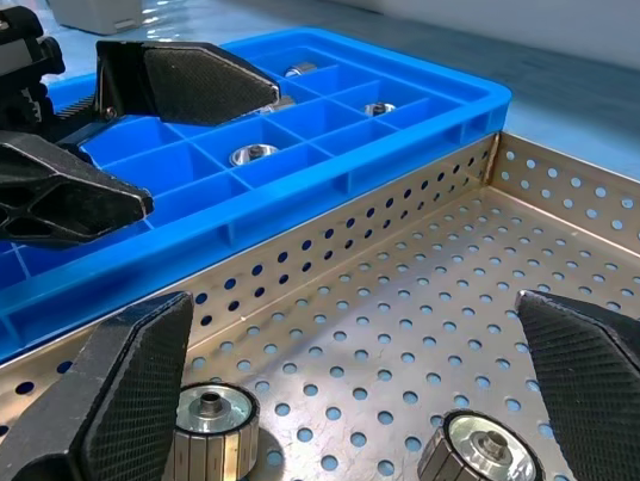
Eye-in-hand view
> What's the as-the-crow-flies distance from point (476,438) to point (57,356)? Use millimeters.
152 millimeters.
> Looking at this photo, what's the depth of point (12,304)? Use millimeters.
153 millimeters.
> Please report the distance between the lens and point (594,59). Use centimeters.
51.8 centimeters.
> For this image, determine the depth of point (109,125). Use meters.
0.173 meters.
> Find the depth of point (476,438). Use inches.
6.1 inches.
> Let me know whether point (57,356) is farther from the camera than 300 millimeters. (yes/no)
No.
